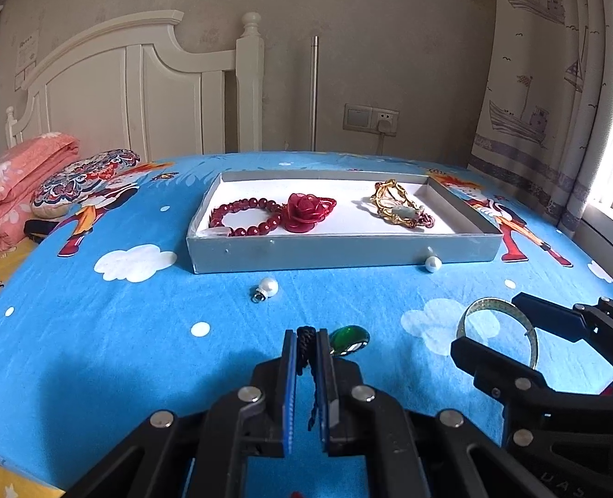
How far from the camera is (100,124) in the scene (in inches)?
32.84

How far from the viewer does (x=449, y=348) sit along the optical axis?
0.526 feet

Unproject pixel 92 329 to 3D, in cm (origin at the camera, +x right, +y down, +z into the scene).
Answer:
(-15.4, 5.4, 15.6)

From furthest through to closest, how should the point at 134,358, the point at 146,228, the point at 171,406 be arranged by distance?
the point at 146,228
the point at 134,358
the point at 171,406

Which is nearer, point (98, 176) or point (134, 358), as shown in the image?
point (134, 358)

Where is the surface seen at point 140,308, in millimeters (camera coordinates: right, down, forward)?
(-121, 41, 179)

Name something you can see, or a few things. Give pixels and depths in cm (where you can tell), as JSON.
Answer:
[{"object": "gold ornament", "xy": [400, 206], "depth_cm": 31.2}, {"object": "green pendant", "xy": [348, 337], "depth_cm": 15.7}, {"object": "red bead bracelet", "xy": [245, 217]}, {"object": "folded pink quilt", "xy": [7, 192]}, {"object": "grey tray", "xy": [345, 253], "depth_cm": 22.3}, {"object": "patterned pillow", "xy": [86, 179], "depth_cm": 54.1}]

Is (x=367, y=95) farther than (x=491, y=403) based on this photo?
Yes

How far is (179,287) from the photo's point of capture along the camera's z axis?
0.202 meters

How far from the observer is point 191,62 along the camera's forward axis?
0.726m

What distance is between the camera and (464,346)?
0.117 metres

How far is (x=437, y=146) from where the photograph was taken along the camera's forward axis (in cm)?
85.2

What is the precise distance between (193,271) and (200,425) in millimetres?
165

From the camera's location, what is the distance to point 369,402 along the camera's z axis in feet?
0.232

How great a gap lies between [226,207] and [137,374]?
203mm

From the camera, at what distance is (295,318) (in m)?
0.182

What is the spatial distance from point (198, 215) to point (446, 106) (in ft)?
2.929

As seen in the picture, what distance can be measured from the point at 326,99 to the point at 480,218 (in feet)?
2.330
